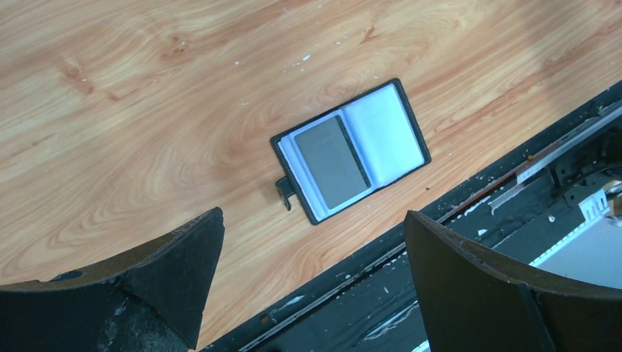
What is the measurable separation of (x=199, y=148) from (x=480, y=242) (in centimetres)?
35.4

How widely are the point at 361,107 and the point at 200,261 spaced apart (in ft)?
0.842

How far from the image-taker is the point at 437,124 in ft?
1.211

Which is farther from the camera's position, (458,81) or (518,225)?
(518,225)

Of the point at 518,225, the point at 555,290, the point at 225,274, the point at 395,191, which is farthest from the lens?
the point at 518,225

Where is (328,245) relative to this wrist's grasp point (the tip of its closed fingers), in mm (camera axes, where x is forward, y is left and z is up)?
(202, -14, -56)

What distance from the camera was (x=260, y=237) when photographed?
33.2cm

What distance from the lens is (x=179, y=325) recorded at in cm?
10.0

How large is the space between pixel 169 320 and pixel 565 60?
0.520 m

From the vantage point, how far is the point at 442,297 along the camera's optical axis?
0.106m

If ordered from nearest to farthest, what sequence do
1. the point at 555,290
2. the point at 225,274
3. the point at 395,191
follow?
the point at 555,290, the point at 225,274, the point at 395,191

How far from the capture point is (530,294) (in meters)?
0.064

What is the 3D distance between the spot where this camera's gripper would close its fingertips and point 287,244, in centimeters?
20.0

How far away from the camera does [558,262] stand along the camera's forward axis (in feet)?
1.423

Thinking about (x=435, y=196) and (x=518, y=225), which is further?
(x=518, y=225)

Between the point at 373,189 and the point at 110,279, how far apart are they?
297 mm

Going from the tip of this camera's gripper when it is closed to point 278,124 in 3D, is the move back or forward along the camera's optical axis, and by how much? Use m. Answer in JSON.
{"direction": "forward", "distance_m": 0.175}

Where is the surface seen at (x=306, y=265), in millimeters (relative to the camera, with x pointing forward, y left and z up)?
(348, 11, -95)

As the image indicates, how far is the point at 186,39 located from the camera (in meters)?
0.296

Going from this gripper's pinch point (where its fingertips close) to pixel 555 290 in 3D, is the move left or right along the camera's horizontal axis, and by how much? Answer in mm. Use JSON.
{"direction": "right", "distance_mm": 49}

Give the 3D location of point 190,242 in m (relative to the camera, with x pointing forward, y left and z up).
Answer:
(0.108, 0.043, -0.022)

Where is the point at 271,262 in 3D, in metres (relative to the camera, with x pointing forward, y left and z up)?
(0.337, 0.049, -0.088)

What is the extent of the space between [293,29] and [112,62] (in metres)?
0.170

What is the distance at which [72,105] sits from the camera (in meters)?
0.279

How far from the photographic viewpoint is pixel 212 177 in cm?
31.4

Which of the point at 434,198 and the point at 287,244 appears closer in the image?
the point at 287,244

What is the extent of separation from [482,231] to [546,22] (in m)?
0.274
